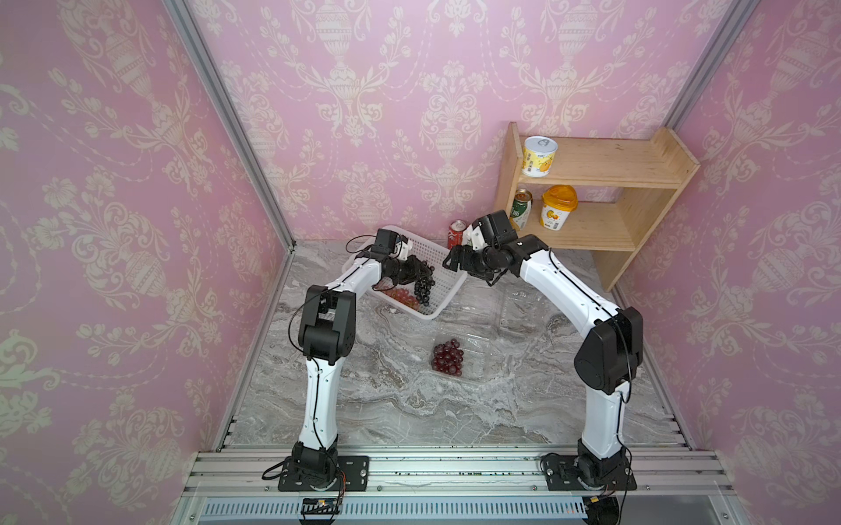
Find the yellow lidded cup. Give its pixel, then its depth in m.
(558, 201), 0.896 m
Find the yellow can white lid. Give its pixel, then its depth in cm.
(538, 153), 72.8 cm
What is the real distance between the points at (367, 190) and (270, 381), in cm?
64.9
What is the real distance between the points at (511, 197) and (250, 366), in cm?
89.5
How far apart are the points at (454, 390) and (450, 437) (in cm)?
11.7
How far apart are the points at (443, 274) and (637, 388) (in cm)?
64.4
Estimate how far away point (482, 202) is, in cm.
107.6
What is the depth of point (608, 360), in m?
0.506
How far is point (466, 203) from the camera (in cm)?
111.4
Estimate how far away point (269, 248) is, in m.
1.139
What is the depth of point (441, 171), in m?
1.029
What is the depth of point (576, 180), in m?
0.768
